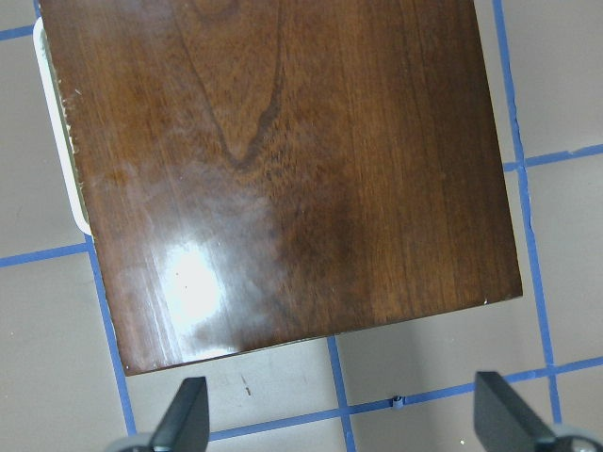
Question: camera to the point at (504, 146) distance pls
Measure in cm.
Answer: 49.0 centimeters or so.

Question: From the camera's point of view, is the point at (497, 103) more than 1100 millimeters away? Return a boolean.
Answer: false

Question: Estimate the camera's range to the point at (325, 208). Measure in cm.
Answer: 27.3 centimeters.

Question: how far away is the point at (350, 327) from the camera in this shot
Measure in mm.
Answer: It's about 278 millimeters away.

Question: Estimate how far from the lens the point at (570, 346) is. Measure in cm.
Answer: 50.6 centimeters from the camera.

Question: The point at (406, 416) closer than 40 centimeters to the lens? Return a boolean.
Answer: false

